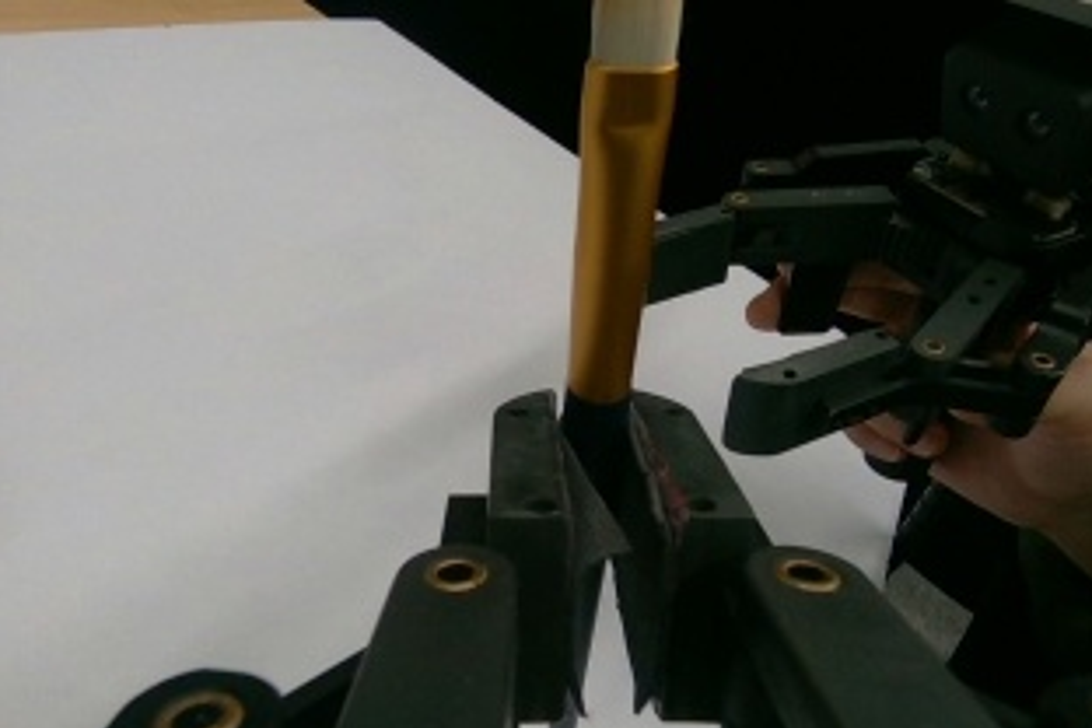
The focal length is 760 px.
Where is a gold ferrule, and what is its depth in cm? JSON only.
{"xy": [628, 96], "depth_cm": 7.5}
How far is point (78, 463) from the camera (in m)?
0.231
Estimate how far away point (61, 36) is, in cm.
39.7
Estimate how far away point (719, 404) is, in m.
0.396
